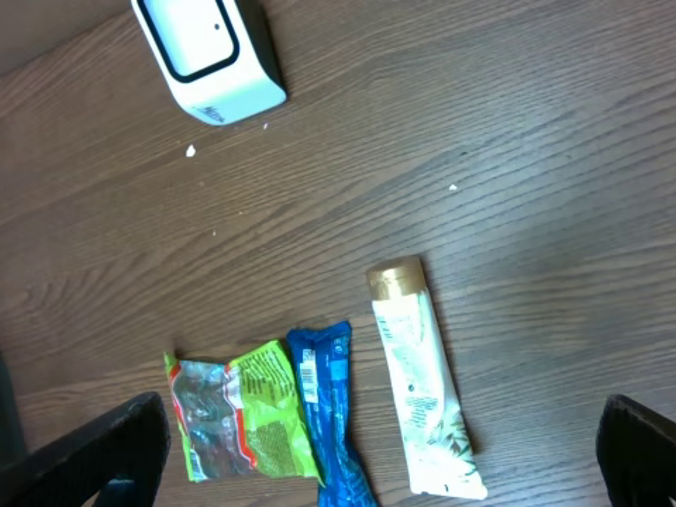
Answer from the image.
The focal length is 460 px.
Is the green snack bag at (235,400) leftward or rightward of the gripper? Left
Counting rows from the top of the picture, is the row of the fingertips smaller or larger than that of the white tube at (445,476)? Smaller
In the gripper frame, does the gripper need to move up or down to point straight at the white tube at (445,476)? Down
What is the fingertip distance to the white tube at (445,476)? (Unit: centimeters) 33 centimeters
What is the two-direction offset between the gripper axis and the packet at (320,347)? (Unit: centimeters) Left by 6 centimeters, down by 19 centimeters
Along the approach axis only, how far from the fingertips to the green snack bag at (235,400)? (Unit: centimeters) 28 centimeters
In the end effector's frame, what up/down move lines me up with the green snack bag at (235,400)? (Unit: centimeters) Down by 26 centimeters
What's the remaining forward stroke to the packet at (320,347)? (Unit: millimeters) 286 millimeters
